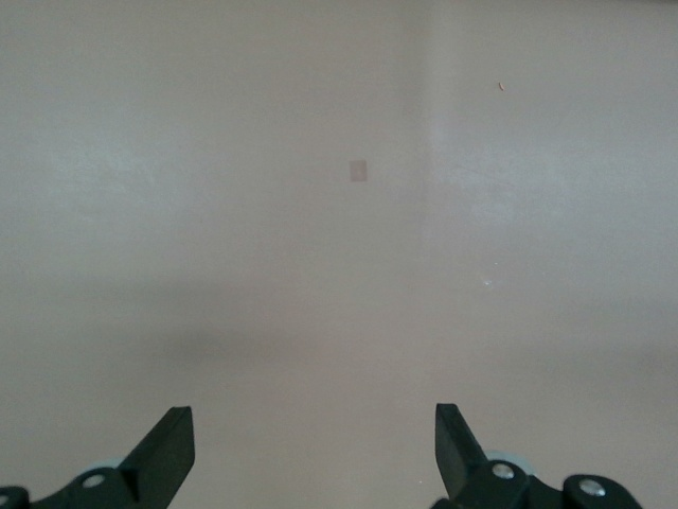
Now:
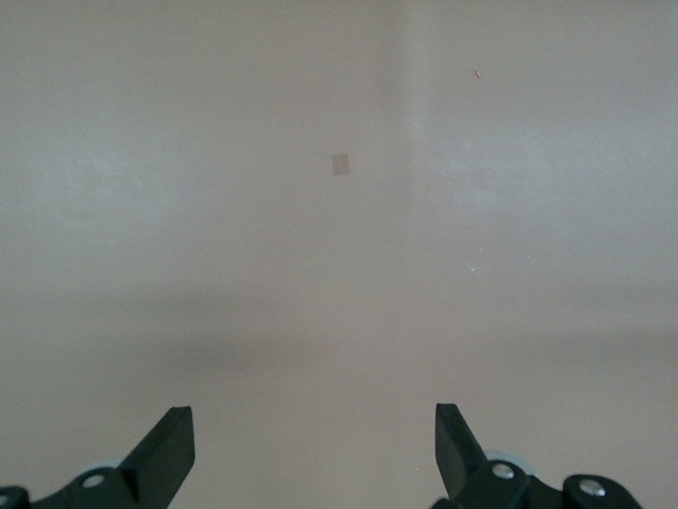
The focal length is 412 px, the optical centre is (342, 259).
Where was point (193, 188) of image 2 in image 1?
[207, 188]
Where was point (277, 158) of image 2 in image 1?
[294, 161]
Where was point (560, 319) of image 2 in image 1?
[572, 337]
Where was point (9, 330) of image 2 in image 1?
[11, 324]
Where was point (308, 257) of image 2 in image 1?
[321, 263]
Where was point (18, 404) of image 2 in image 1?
[18, 400]
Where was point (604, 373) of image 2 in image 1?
[613, 393]
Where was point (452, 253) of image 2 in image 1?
[467, 266]
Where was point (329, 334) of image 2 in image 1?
[339, 342]
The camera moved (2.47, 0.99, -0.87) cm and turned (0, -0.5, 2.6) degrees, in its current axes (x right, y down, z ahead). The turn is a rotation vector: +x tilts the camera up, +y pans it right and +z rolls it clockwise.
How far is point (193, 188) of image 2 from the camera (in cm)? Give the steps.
In image 1: (207, 188)
Lens distortion: small
Corrected for the turn = (207, 188) rotated by (0, 0.5, -2.6) degrees = (208, 194)
Shift in x = 208 - 193 = 15 px
Pixels from centre = 208 - 342 = -134 px
Depth = (focal length * move right - pixels from centre * move ahead) / shift = (412 * 2.47 - (-134) * (-0.87)) / 15 = (1017.64 - 116.58) / 15 = 901.06 / 15 = 60.1 cm
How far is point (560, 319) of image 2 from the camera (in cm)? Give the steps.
In image 1: (572, 337)
Lens distortion: small
Corrected for the turn = (572, 337) rotated by (0, 0.5, -2.6) degrees = (580, 327)
Shift in x = 580 - 560 = 20 px
Pixels from centre = 580 - 342 = 238 px
Depth = (focal length * move right - pixels from centre * move ahead) / shift = (412 * 2.47 - 238 * (-0.87)) / 20 = (1017.64 - (-207.06)) / 20 = 1224.7 / 20 = 61.2 cm
